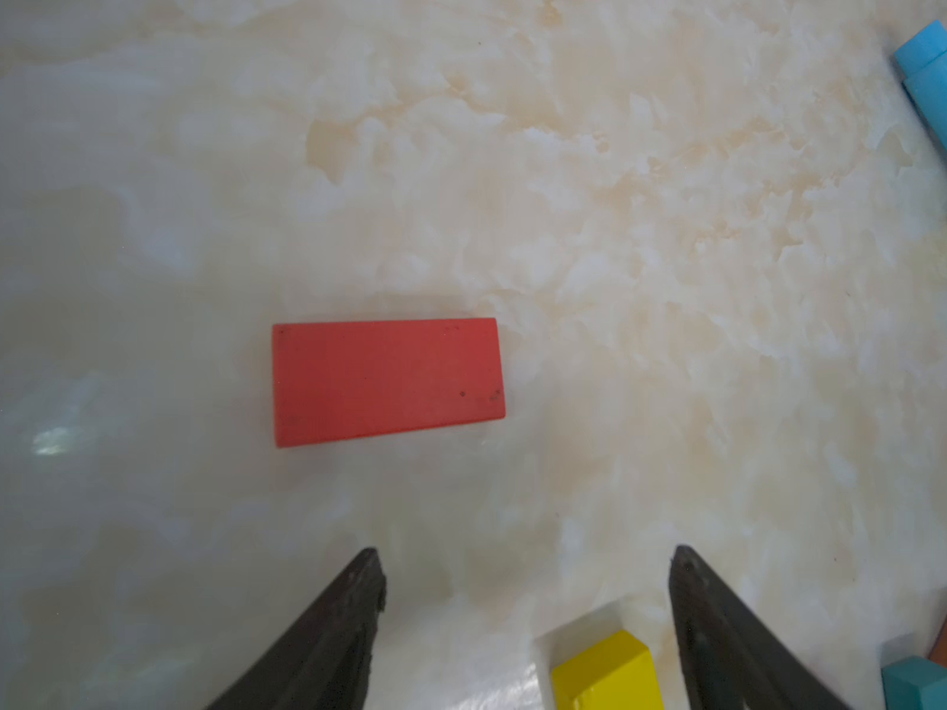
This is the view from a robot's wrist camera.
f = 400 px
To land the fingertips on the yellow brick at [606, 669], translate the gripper 2.4cm to the right, 5.0cm down and 0.4cm forward.
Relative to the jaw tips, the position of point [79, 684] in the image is lower.
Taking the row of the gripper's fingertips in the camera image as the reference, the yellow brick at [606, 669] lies below it.
